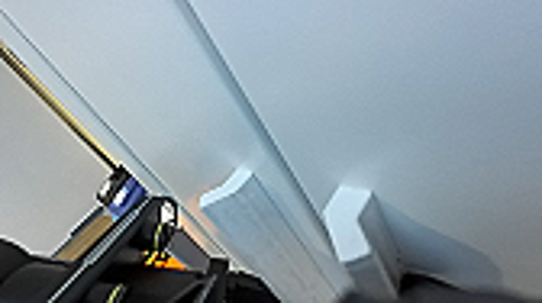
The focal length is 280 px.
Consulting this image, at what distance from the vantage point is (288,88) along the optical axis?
89 millimetres

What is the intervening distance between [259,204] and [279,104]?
61 millimetres

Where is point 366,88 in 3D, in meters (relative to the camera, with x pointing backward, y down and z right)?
(-0.073, -0.017, 0.027)

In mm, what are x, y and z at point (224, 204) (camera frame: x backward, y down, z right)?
(-138, 25, -19)

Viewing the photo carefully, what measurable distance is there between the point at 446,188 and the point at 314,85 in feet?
0.153

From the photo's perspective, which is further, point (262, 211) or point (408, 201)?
point (262, 211)

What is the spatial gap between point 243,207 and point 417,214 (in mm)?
78

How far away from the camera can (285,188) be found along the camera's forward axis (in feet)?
0.420

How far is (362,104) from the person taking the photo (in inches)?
3.01

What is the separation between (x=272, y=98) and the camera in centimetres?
9.7

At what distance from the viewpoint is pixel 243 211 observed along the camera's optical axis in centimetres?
14.1

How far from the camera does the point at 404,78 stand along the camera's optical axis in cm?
6.5

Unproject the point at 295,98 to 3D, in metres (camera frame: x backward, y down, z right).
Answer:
(-0.090, -0.018, 0.010)

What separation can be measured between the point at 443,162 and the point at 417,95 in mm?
21

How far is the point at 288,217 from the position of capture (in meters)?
0.144

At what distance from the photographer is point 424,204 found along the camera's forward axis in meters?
0.086

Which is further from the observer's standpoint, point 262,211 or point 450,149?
point 262,211

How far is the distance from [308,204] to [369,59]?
0.256 feet

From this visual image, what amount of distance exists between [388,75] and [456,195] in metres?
0.040

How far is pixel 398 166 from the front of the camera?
0.272 feet
